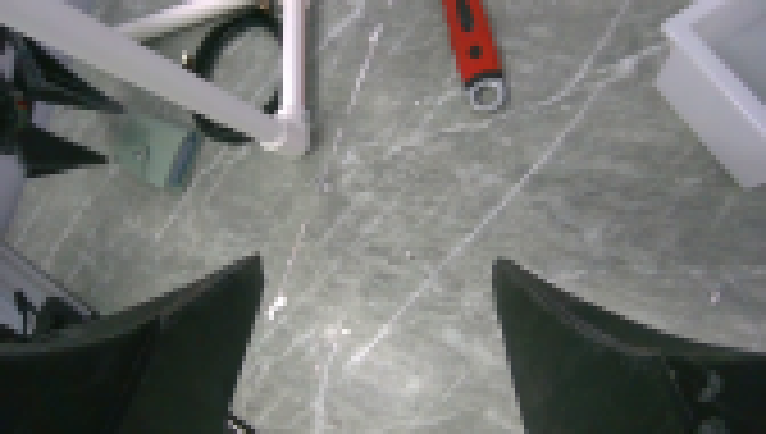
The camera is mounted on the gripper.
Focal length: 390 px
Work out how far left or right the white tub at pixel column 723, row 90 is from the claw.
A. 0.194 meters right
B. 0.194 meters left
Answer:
A
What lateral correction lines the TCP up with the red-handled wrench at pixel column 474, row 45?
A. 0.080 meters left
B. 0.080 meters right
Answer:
B
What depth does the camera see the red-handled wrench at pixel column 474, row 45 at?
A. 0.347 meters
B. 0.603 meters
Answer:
A
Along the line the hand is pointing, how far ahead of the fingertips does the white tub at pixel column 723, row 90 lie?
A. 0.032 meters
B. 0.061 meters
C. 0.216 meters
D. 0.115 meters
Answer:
D
